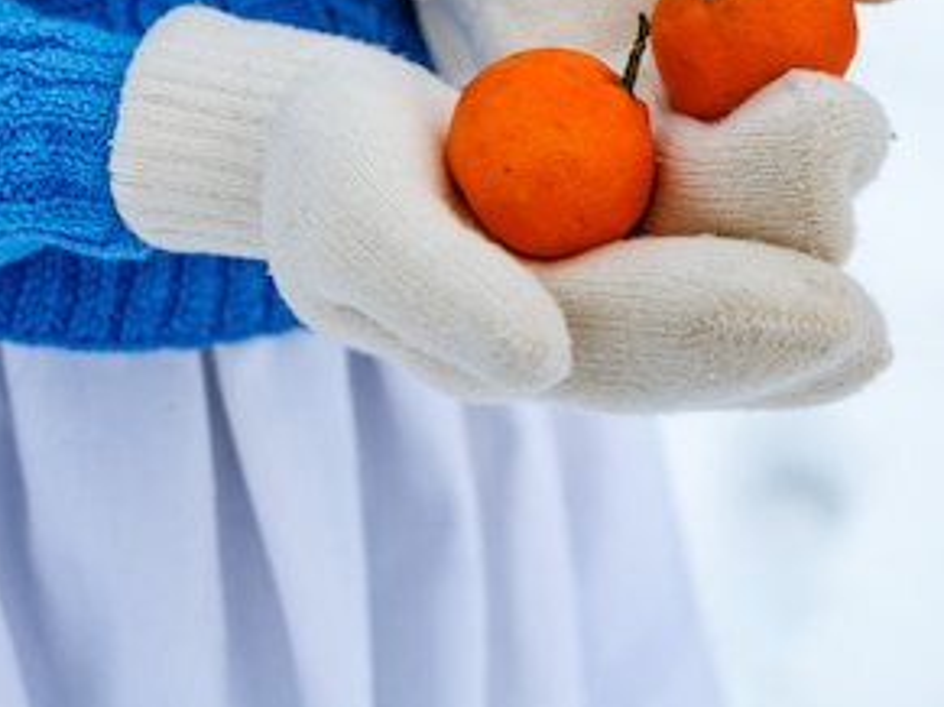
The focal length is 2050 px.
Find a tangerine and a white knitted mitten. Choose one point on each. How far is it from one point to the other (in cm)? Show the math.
Tangerine: at (553, 150), depth ≈ 56.0 cm
White knitted mitten: at (423, 261), depth ≈ 53.5 cm
Offset across the image ≈ 4.3 cm
Depth offset = 56.0 − 53.5 = 2.5 cm
Straight-line distance = √(offset across the image² + depth offset²) = √(4.3² + 2.5²) = 5.0 cm
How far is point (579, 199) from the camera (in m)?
0.575
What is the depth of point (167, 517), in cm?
74.0
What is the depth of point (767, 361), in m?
0.551
